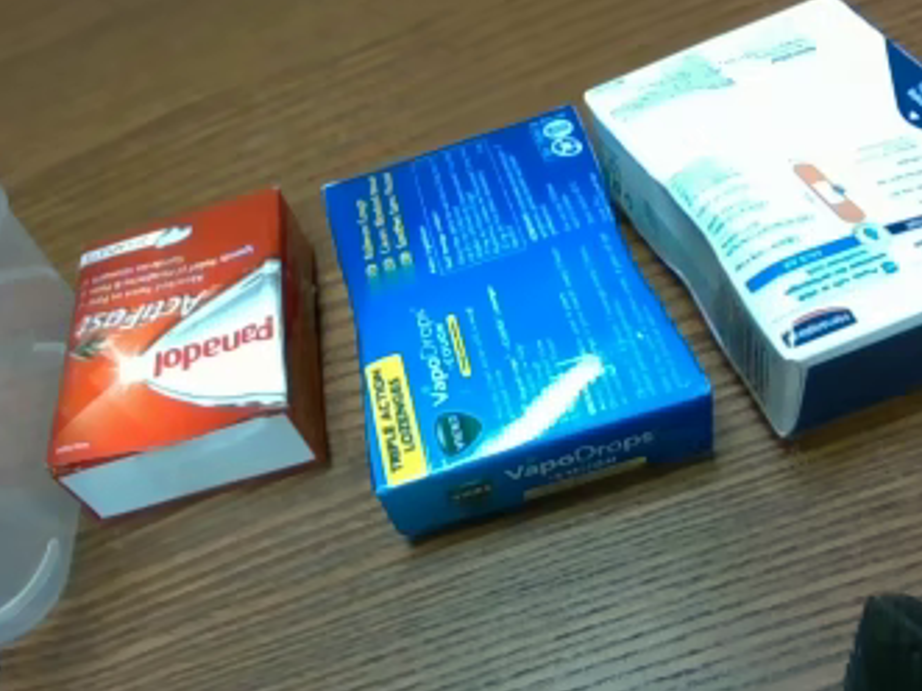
What's the depth to the white box at (848, 193) (cm)? Leave out the unit.
21.4
What's the depth to the red box at (188, 352) (cm)? Leave out the unit.
25.6
What's the depth to the blue box at (505, 319) (cm)? Leave out the unit.
22.8
Do you know how wide the blue box at (505, 319) is (cm)? Leave out the unit.
7.4
